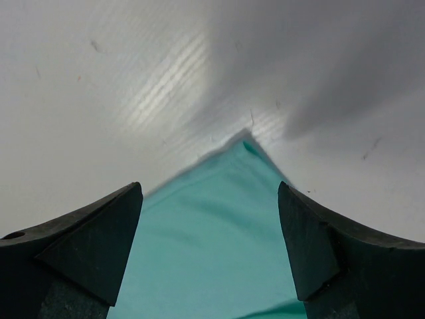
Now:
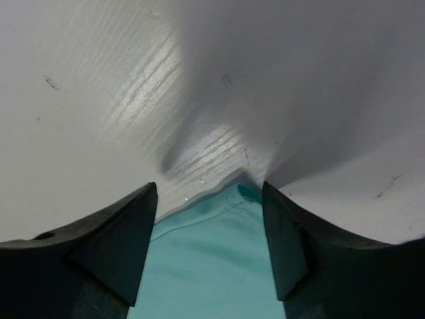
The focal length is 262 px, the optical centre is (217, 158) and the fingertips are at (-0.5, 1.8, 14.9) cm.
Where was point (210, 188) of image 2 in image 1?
[218, 146]
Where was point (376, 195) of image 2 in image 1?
[362, 156]
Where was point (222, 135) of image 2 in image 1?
[231, 97]
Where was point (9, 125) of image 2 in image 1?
[54, 84]
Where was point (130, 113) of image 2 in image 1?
[157, 74]
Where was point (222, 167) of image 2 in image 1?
[230, 125]
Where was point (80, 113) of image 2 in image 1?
[115, 74]
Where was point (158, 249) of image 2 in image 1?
[165, 210]
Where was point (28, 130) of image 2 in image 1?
[69, 89]
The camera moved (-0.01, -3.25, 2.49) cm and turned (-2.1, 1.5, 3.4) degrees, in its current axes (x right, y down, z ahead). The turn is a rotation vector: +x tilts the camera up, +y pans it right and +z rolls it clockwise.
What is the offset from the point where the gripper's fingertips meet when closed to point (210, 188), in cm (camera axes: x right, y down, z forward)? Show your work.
Same point in image 1: (218, 146)
Lens distortion: small
Without the rotation = (218, 146) rotated by (2.1, -1.5, -3.4) degrees = (210, 137)
Parallax in y = 137 - 188 = -51 px
Pixels from centre = 137 - 158 = -21 px
Depth = (focal length · move down - pixels from centre · move ahead) / parallax = (262 · (-3.25) - (-21) · 2.49) / (-51) = (-851.5 - (-52.29)) / (-51) = -799.21 / (-51) = 15.7 cm
Right of the camera = (x - centre x) · depth / focal length = (210 - 217) · 15.7 / 262 = -0.4 cm
Down from the camera = (y - centre y) · depth / focal length = (188 - 158) · 15.7 / 262 = 1.8 cm
Offset = (right, down, depth) - fingertips = (-0.4, 1.8, 15.7) - (-0.5, 1.8, 14.9) = (0.1, 0.0, 0.8) cm
Between the fingers? maybe
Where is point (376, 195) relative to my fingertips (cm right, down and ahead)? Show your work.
Same point in image 1: (362, 156)
Lens distortion: small
Without the rotation = (362, 156) rotated by (2.1, -1.5, -3.4) degrees = (353, 138)
Parallax in y = 138 - 195 = -57 px
Pixels from centre = 138 - 158 = -20 px
Depth = (focal length · move down - pixels from centre · move ahead) / parallax = (262 · (-3.25) - (-20) · 2.49) / (-57) = (-851.5 - (-49.8)) / (-57) = -801.7 / (-57) = 14.1 cm
Right of the camera = (x - centre x) · depth / focal length = (376 - 217) · 14.1 / 262 = 8.6 cm
Down from the camera = (y - centre y) · depth / focal length = (195 - 158) · 14.1 / 262 = 2.0 cm
Offset = (right, down, depth) - fingertips = (8.6, 2.0, 14.1) - (-0.5, 1.8, 14.9) = (9.1, 0.2, -0.8) cm
Between the fingers? no
